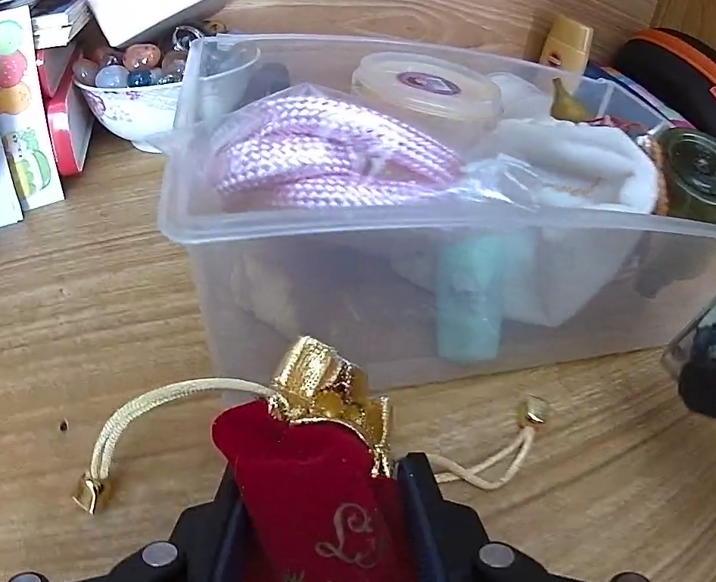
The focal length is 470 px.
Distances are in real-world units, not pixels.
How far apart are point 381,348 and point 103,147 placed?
22.8 centimetres

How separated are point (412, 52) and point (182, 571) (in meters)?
0.238

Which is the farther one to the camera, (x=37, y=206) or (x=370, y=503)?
(x=37, y=206)

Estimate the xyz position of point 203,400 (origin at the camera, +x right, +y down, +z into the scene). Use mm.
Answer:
(-49, 34, 139)

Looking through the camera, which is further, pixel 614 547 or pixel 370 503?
pixel 614 547

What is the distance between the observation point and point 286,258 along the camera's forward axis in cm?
9.7

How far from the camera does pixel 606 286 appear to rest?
13.7 centimetres

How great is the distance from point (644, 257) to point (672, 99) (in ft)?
1.021

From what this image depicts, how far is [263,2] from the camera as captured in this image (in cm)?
27.6

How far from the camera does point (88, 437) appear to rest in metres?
0.122

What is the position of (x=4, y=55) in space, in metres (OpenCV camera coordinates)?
(-0.154, -0.114, 0.144)

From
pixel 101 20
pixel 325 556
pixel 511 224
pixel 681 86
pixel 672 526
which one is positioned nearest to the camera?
pixel 325 556

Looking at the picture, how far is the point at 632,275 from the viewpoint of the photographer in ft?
0.447

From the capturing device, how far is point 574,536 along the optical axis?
121 millimetres

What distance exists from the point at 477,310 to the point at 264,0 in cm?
27.2

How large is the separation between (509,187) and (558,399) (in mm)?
97

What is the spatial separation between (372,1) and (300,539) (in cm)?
34.8

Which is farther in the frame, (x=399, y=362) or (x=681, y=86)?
(x=681, y=86)

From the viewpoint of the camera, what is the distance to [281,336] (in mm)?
118

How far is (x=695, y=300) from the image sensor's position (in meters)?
0.164

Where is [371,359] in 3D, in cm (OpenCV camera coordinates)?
(0.4, 2.0, 13.7)

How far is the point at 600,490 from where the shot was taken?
134mm

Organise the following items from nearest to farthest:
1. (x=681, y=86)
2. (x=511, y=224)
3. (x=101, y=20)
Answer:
(x=511, y=224) < (x=101, y=20) < (x=681, y=86)
